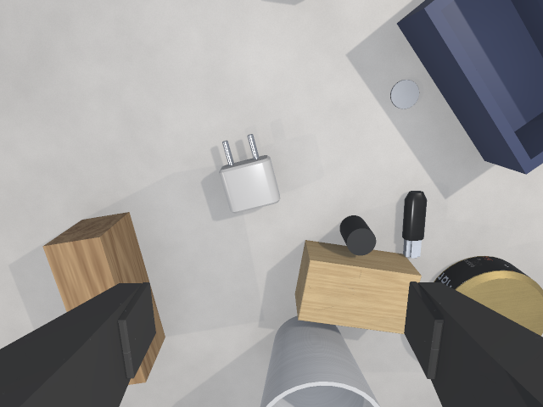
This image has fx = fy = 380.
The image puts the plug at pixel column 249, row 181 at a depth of 273 millimetres.
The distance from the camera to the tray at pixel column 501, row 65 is 269 millimetres.
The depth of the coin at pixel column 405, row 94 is 275 millimetres.
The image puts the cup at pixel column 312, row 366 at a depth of 251 millimetres.
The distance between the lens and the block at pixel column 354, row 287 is 278 millimetres.
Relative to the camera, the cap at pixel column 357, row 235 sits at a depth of 276 millimetres.
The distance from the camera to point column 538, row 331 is 294 millimetres.
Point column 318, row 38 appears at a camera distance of 267 millimetres.
